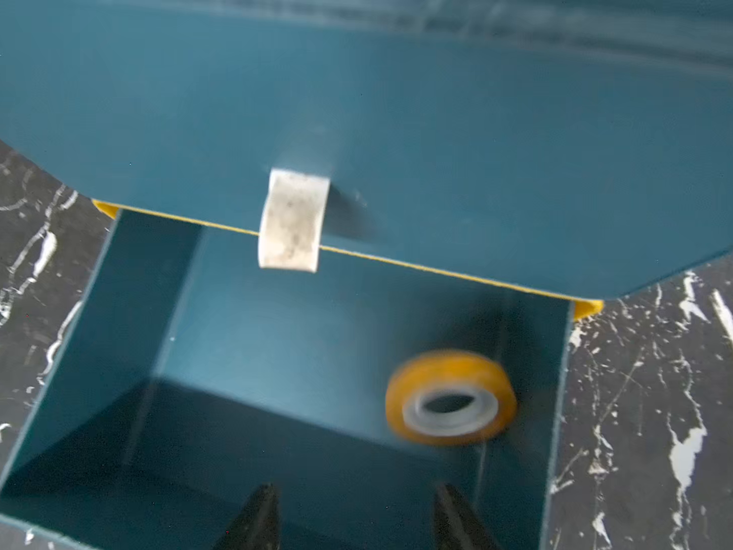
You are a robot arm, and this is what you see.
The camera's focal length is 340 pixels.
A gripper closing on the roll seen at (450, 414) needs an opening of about six centimetres.
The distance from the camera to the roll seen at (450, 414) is sixteen centimetres.
